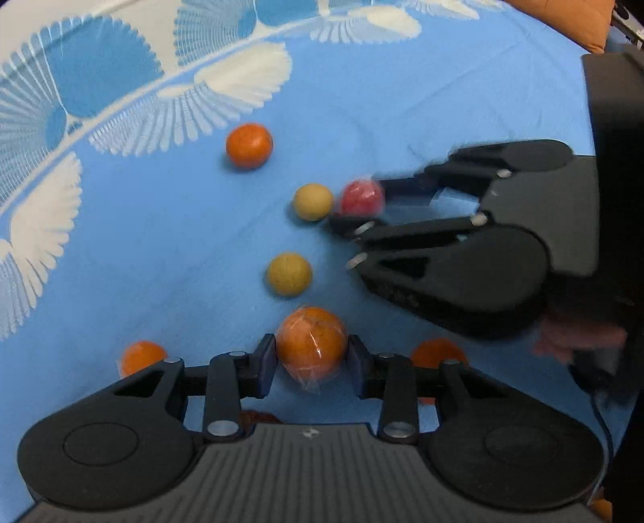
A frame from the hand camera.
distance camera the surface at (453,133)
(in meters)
That's 0.230 m.
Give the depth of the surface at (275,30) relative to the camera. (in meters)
0.356 m.
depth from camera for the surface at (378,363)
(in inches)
Roughly 4.0 in from the viewpoint.
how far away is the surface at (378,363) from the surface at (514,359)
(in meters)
0.110 m
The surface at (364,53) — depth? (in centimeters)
It's roughly 30.7 cm from the lens.
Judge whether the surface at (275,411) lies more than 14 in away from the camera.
no
